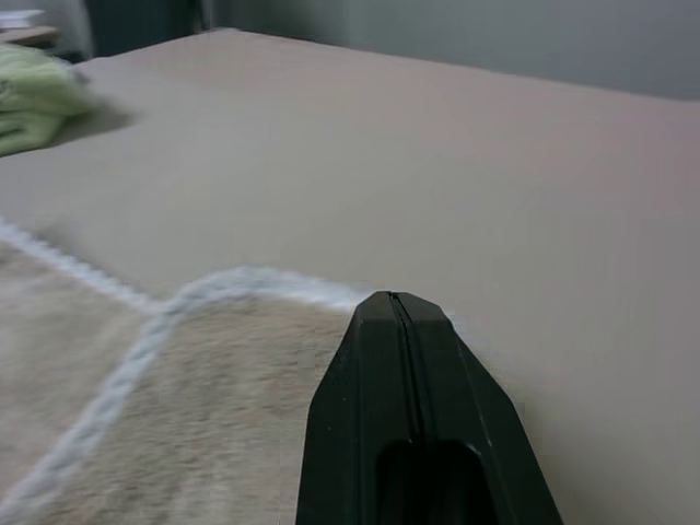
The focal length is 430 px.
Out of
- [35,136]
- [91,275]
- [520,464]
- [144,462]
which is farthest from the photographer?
[35,136]

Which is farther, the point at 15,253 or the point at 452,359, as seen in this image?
the point at 15,253

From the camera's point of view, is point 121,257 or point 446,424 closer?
point 446,424

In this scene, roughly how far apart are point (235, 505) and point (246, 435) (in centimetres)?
1.6

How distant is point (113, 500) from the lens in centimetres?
9.9

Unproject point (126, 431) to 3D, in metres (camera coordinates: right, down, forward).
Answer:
(-0.057, 0.044, 0.112)

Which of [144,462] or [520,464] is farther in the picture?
[144,462]

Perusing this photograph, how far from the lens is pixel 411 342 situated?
0.235ft

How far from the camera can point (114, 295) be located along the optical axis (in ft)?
0.583

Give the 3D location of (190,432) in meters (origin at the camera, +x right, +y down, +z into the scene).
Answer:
(-0.039, 0.043, 0.109)

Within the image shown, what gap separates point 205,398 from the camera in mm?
115

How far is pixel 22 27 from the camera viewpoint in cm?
85.2

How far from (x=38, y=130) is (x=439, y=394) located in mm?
395

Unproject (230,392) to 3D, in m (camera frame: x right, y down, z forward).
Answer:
(-0.031, 0.035, 0.115)

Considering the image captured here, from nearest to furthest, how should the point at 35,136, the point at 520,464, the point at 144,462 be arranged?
the point at 520,464, the point at 144,462, the point at 35,136

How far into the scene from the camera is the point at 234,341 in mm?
129

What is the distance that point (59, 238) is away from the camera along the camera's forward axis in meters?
0.224

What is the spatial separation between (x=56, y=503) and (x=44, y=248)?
0.157 m

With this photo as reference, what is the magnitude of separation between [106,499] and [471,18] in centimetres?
98.0

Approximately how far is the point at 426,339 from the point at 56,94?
0.392m

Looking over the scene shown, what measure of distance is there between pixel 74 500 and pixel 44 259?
148 mm

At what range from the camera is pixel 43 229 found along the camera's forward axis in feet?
0.765

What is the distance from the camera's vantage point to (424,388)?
0.064 meters
